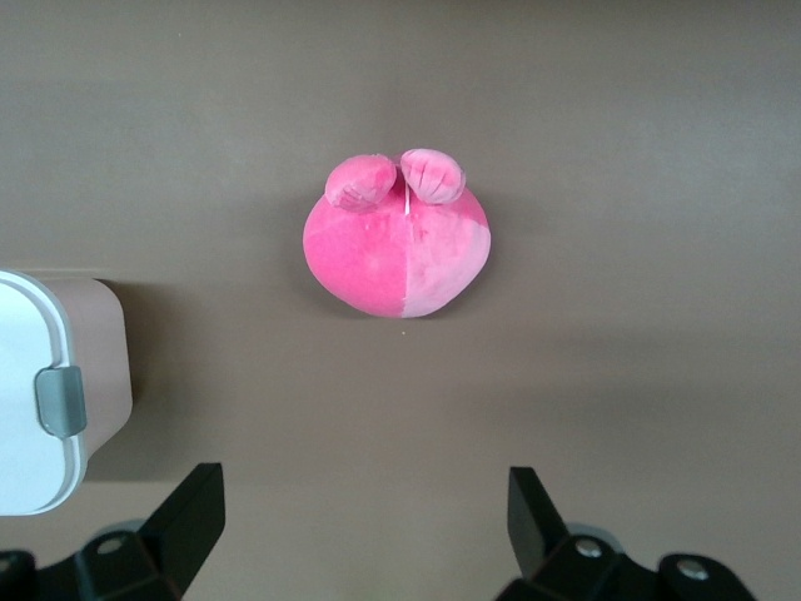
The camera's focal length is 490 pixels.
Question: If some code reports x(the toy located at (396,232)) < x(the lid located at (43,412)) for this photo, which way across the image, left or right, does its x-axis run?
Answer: left

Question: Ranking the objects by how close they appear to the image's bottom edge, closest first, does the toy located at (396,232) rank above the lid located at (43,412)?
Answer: no

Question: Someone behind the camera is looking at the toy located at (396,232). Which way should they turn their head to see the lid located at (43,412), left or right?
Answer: left

